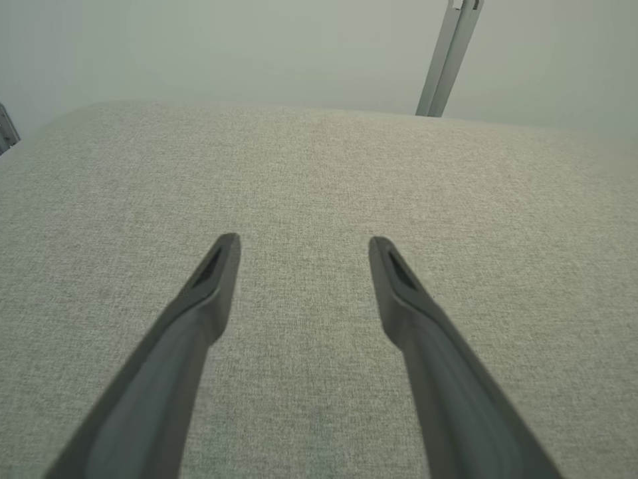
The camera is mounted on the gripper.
- Estimate depth: the point at column 316, row 84. [centimeters] Digits only.
= 65.6
- Depth to the point at column 42, row 265, please. [centimeters] Digits only.
= 19.5
- closer one? the point at column 362, row 278 / the point at column 4, row 18
= point at column 362, row 278
- Quick one: the point at column 393, row 269 nearer the lens than the point at column 32, row 372? (yes/no)
= yes
- Can you tell how far the point at column 40, row 144 is from the camera, in centimeters? Digits only.
= 29.7
- Estimate, in the real 3D scene, the distance from the point at column 32, row 372 to the point at column 40, row 144. [centimeters] Digits only.
= 25.6
